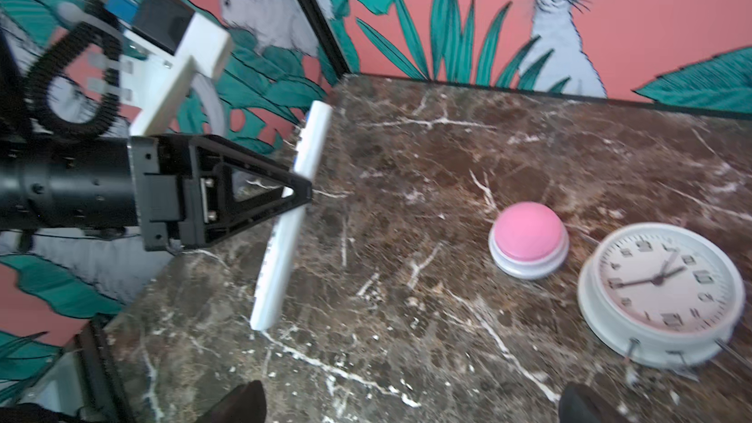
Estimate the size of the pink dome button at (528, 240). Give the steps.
Actual span ~ 8.2 cm
Opposite edges: (501, 268), (556, 214)
Apparent span = sqrt((556 - 501)**2 + (268 - 214)**2) = 77 px
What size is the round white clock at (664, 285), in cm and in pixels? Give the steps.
Actual span ~ 11.3 cm
Opposite edges: (629, 355), (692, 232)
Apparent span = sqrt((692 - 629)**2 + (355 - 232)**2) = 138 px
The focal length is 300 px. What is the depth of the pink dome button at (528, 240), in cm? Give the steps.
Distance = focal length * actual span / apparent span = 300 * 8.2 / 77 = 31.9 cm
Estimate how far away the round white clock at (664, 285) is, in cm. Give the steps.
Distance = focal length * actual span / apparent span = 300 * 11.3 / 138 = 24.6 cm
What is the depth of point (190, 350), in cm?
45.6
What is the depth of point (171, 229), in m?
0.194
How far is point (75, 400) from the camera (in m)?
0.478
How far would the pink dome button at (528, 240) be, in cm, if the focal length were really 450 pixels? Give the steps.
Distance = focal length * actual span / apparent span = 450 * 8.2 / 77 = 47.9 cm
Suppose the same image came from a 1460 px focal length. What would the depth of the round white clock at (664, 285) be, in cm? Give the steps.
Distance = focal length * actual span / apparent span = 1460 * 11.3 / 138 = 119.6 cm
